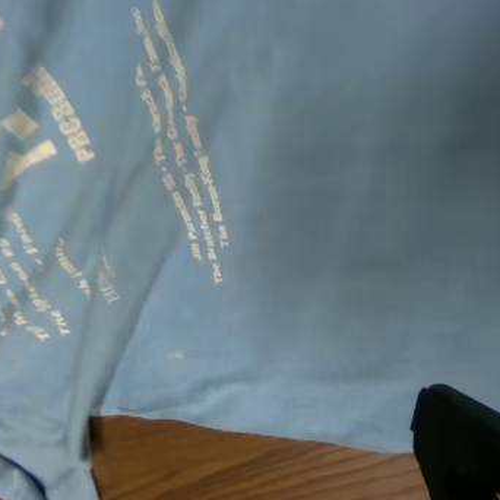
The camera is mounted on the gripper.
Vertical misalignment, gripper frame, to the blue fabric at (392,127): how much and which way? No need to be exact. Answer: 0.03 m up
Does the end effector have to travel left to line up with the blue fabric? (Y/N) Answer: N
Looking at this photo, what's the depth of the blue fabric? No need to be exact. Answer: ~0.19 m
